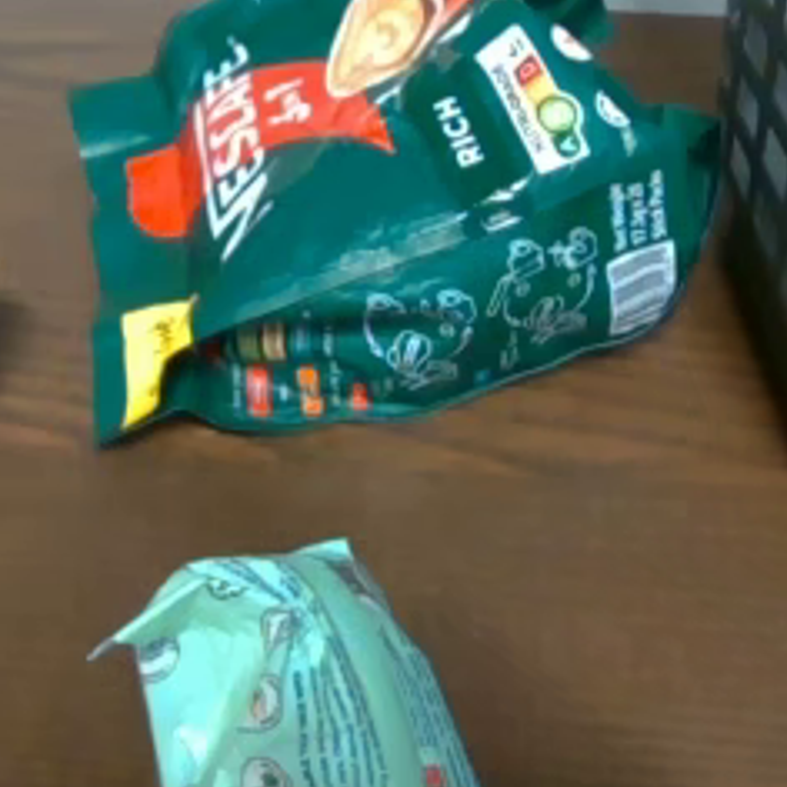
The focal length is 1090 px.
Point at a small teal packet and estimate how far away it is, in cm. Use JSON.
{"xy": [318, 781], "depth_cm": 20.1}
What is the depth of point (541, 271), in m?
0.320
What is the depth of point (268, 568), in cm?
24.3
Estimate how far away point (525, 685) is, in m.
0.270
